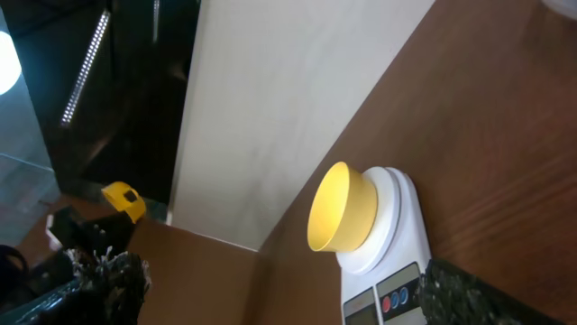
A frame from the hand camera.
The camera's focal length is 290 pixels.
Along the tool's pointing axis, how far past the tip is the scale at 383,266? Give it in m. 0.174 m
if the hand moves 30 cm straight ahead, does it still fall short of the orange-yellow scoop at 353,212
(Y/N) N
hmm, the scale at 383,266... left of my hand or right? right
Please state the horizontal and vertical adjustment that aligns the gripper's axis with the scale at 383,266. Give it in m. 0.107 m right, 0.168 m down
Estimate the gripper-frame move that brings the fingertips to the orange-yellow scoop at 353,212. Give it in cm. 7.4 cm right, 11.7 cm down, 20.4 cm forward
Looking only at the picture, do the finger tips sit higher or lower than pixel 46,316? higher
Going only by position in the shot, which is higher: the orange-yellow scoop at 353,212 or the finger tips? the orange-yellow scoop at 353,212
